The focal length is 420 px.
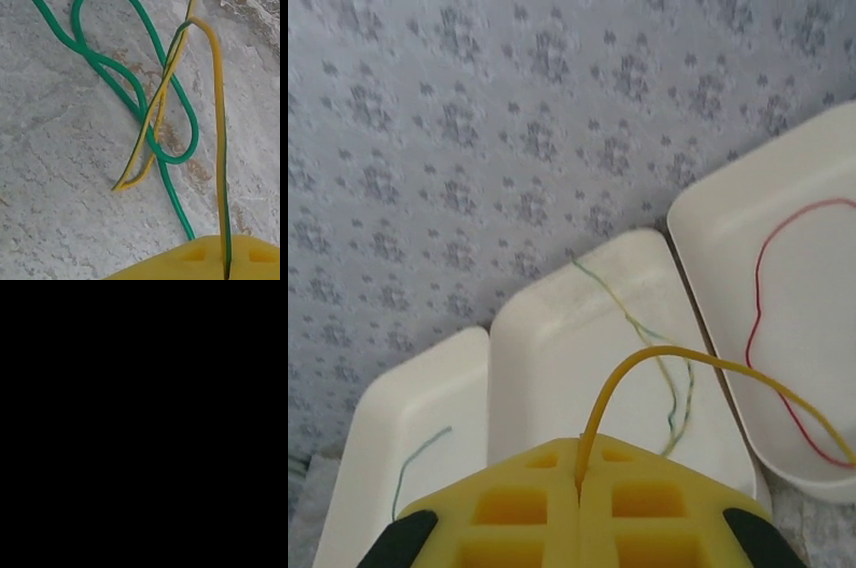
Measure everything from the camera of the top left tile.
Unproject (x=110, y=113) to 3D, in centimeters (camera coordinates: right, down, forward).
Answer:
(-1.1, -1.1, 17.6)

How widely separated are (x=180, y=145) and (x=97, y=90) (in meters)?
0.044

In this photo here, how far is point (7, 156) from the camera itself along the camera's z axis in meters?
0.160

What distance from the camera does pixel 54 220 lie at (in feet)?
0.547

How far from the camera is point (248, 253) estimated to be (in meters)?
0.081

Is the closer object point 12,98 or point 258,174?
point 12,98

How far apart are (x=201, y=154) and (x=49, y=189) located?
68 millimetres

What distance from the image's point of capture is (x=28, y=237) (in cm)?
16.3

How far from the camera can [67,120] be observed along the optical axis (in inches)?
6.64

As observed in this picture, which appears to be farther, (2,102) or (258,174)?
(258,174)

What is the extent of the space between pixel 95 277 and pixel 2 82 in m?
0.081

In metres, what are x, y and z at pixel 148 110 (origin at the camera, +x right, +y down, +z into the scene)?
(0.004, -0.013, 0.180)

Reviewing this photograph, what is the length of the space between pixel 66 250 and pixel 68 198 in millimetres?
19

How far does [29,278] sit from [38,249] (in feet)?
0.033

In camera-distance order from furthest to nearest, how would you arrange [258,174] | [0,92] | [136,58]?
1. [258,174]
2. [136,58]
3. [0,92]

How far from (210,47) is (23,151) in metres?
0.094

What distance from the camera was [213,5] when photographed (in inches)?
7.79

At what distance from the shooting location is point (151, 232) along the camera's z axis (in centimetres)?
18.3

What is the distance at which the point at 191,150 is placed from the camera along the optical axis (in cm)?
18.9

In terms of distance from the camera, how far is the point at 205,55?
19.5 centimetres

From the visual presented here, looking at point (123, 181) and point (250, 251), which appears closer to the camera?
point (250, 251)

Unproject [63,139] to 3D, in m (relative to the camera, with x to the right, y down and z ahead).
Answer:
(-0.028, -0.001, 0.168)

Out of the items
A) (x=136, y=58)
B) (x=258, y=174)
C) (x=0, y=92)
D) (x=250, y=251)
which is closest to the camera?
(x=250, y=251)
